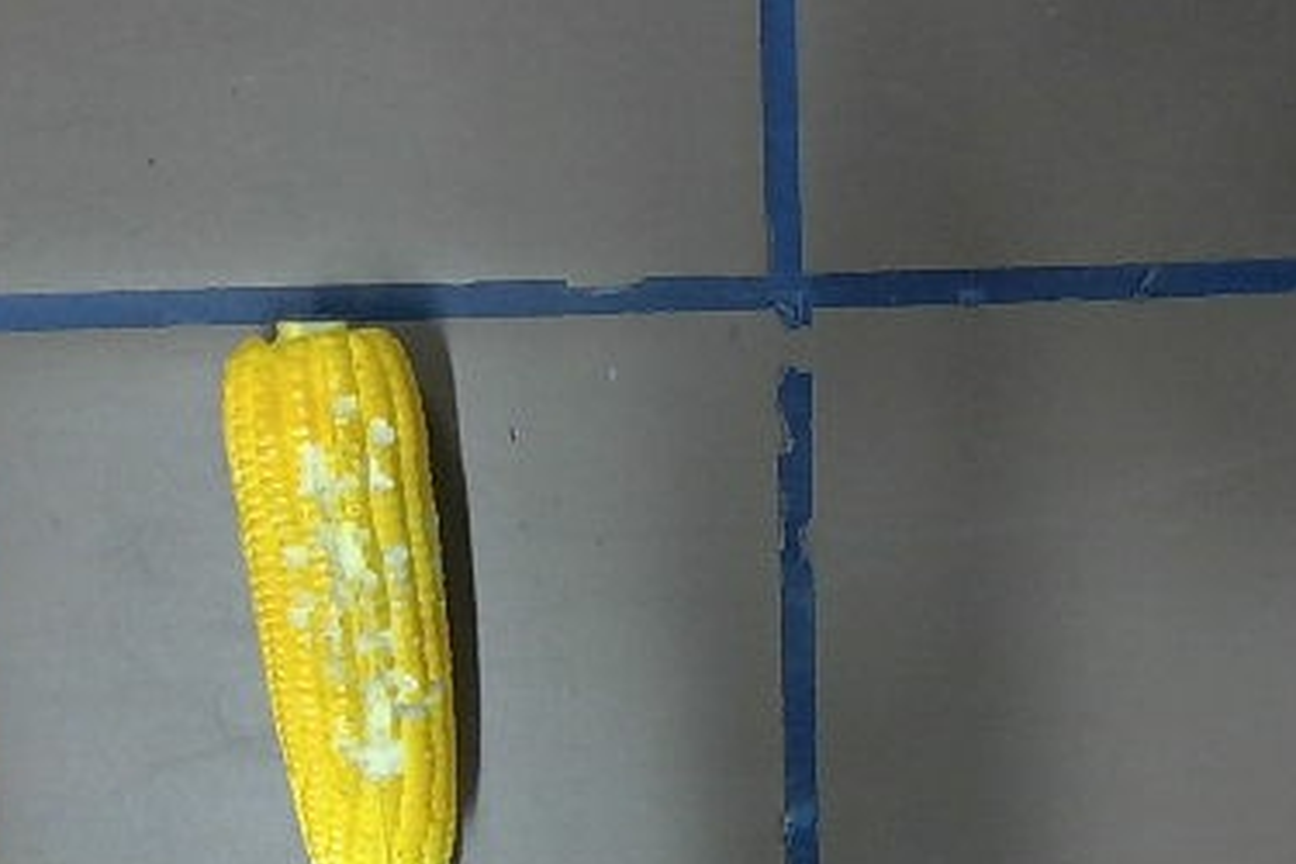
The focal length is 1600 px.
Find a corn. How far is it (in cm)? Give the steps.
Pixel: (326, 437)
Opposite edges: (265, 665), (446, 639)
Apparent size = √((446 - 265)² + (665 - 639)²) = 183 px
True size ≈ 4.7 cm
Distance = focal length · true size / apparent size = 1600 · 4.7 / 183 = 41.1 cm
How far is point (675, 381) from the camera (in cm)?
45.4
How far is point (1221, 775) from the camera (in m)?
0.48
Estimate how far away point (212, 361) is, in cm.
44.3
